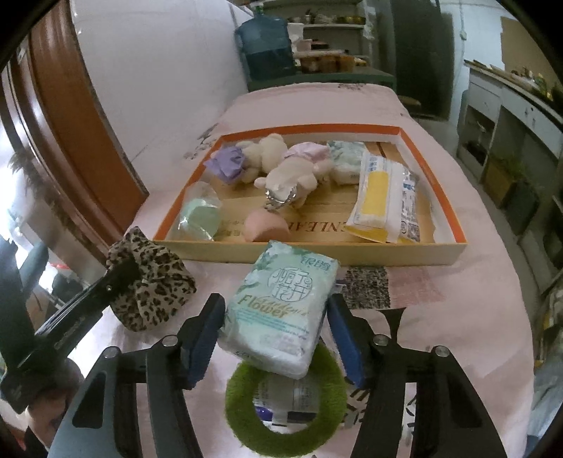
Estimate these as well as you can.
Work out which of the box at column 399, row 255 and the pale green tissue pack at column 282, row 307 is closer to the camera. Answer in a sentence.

Between the pale green tissue pack at column 282, row 307 and the box at column 399, row 255, the nearer to the camera turns out to be the pale green tissue pack.

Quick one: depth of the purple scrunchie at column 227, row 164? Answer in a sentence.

Seen from the camera, the purple scrunchie at column 227, row 164 lies at a depth of 9.7 in.

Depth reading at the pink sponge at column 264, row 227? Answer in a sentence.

Looking through the camera, the pink sponge at column 264, row 227 is about 6.8 in away.

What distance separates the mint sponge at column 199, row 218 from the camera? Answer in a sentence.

The range from the camera to the mint sponge at column 199, row 218 is 7.8 in.

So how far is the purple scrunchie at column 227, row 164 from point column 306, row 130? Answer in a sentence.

Between the purple scrunchie at column 227, row 164 and point column 306, row 130, the distance is 5.6 in.

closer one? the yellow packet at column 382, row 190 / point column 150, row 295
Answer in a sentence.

Comparing the yellow packet at column 382, row 190 and point column 150, row 295, the smaller distance from the camera belongs to point column 150, row 295.

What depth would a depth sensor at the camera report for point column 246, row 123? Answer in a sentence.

The range from the camera to point column 246, row 123 is 17.3 in.

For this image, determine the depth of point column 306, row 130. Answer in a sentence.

Point column 306, row 130 has a depth from the camera of 11.9 in.

